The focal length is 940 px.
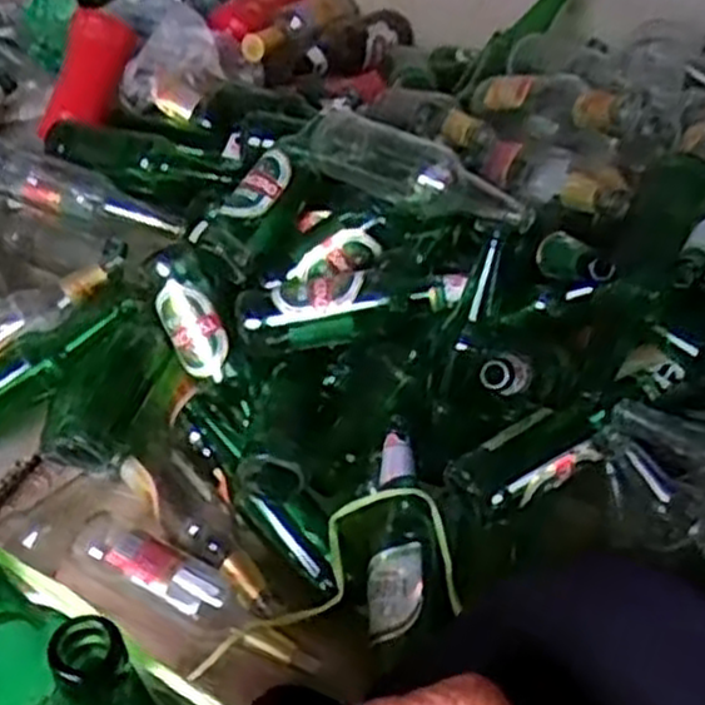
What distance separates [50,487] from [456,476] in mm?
428

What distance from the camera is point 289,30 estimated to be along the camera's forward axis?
4.368ft

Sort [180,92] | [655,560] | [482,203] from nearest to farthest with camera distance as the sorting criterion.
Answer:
[655,560], [482,203], [180,92]

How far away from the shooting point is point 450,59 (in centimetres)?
136.1

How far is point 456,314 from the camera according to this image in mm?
934

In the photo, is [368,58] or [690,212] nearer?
[690,212]

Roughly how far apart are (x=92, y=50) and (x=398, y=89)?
453mm

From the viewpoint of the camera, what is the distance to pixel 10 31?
4.401ft

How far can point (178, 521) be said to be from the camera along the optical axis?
930 mm

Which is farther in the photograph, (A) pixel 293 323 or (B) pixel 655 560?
(A) pixel 293 323

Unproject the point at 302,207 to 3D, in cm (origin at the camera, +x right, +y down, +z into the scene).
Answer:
(-5.5, -15.7, 104.9)

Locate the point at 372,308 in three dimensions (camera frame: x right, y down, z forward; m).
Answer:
(0.019, -0.042, 0.936)

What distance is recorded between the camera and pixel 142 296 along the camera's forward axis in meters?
1.031

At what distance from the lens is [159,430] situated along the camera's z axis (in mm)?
971

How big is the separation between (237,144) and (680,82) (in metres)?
0.508

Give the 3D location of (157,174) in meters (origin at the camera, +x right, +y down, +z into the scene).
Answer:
(-0.227, -0.205, 1.112)

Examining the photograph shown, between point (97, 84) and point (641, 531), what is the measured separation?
94.9 cm

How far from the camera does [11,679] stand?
0.408 meters

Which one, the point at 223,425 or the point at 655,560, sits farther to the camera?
the point at 223,425

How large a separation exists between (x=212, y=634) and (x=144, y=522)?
141mm

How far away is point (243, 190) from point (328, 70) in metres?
0.457

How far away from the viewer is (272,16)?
1.347m

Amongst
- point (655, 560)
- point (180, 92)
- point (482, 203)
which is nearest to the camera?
point (655, 560)
